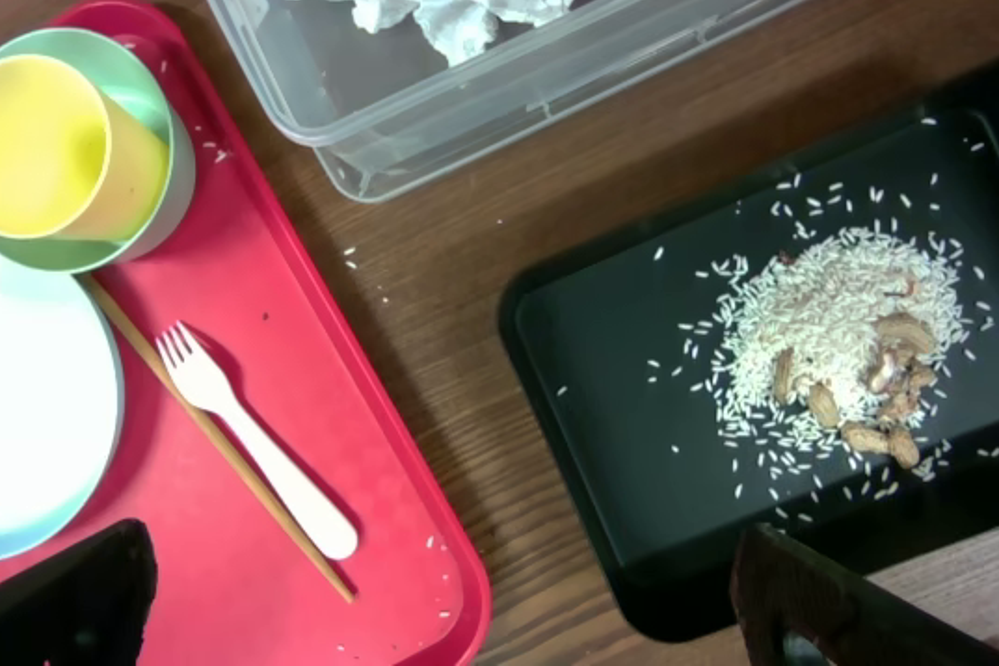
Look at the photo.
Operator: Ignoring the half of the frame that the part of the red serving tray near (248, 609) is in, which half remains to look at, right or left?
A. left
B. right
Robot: B
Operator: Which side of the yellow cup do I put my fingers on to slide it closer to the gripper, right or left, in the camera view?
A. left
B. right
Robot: A
